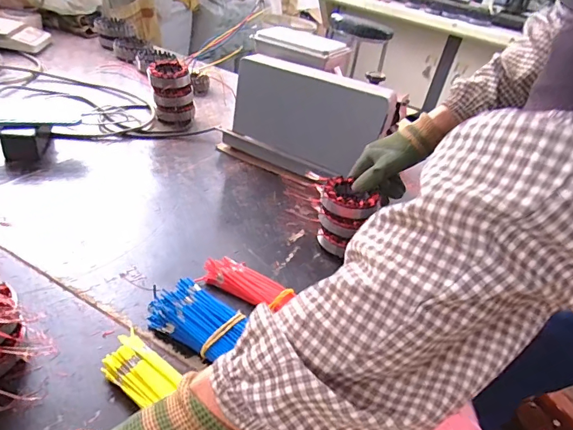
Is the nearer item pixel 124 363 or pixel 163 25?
pixel 124 363

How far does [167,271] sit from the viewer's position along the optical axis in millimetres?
560

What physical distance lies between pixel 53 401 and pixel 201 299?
170 mm

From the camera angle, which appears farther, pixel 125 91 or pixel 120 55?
pixel 120 55

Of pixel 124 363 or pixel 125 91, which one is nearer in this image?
pixel 124 363

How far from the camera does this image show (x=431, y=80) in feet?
8.694

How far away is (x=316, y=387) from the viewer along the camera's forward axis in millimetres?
233

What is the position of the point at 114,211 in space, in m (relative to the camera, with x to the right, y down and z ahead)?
(-0.265, -0.005, 0.649)

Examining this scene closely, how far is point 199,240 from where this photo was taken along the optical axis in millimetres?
626

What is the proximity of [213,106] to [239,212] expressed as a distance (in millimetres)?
467

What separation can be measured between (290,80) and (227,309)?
446mm

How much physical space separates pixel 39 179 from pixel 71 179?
46 millimetres

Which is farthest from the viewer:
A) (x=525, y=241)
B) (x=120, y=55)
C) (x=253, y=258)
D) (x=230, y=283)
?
(x=120, y=55)

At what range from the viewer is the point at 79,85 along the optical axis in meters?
1.040

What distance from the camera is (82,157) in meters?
0.794

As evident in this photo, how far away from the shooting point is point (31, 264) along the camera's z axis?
0.525m

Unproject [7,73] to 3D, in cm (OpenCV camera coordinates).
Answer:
(-66.4, -33.8, 100.5)

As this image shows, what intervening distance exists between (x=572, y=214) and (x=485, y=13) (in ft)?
9.067

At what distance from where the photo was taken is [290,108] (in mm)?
777

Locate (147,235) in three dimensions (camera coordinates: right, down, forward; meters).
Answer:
(-0.201, 0.029, 0.611)

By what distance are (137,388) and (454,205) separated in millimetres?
339

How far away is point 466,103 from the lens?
0.607 meters

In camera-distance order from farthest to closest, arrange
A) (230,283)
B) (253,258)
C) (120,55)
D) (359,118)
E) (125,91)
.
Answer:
(120,55), (125,91), (359,118), (253,258), (230,283)
